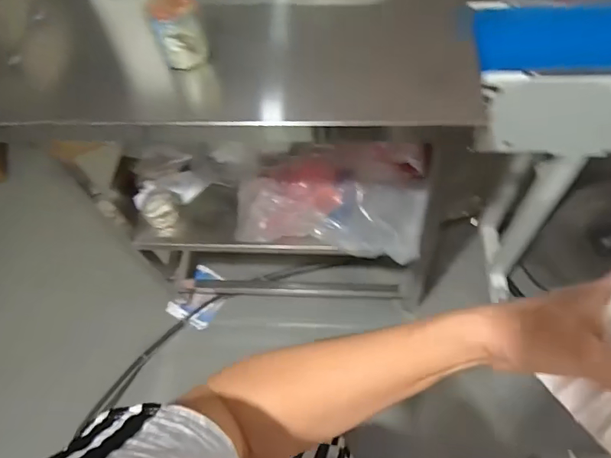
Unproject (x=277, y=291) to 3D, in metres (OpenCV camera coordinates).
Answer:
(-0.094, 0.214, 1.571)

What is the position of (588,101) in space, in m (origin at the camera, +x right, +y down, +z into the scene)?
(0.513, -0.231, 0.806)

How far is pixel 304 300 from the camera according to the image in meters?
1.58

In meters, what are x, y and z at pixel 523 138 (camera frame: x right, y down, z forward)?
(0.407, -0.168, 0.837)

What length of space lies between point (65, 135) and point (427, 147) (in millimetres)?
854

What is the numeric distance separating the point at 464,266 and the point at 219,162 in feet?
3.02

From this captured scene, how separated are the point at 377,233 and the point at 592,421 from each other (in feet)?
2.65

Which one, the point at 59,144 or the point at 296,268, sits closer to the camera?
the point at 59,144

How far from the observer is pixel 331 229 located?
108.4cm

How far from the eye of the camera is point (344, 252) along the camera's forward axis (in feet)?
3.60

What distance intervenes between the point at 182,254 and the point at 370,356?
4.253 feet

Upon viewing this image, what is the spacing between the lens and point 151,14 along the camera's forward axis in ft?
2.32

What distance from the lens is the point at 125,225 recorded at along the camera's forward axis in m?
1.17

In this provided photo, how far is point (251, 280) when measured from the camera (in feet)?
5.25

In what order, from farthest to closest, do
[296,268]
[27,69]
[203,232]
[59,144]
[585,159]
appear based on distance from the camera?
1. [296,268]
2. [203,232]
3. [59,144]
4. [27,69]
5. [585,159]

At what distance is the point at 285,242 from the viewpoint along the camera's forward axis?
3.455ft

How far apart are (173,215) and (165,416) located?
966 millimetres

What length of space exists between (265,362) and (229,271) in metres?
1.31

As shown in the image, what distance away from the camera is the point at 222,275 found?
1613 mm

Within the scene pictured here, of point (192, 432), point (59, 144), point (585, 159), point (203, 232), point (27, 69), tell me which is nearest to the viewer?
point (192, 432)

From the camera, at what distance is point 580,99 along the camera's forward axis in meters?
0.81

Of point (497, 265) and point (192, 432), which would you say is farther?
point (497, 265)
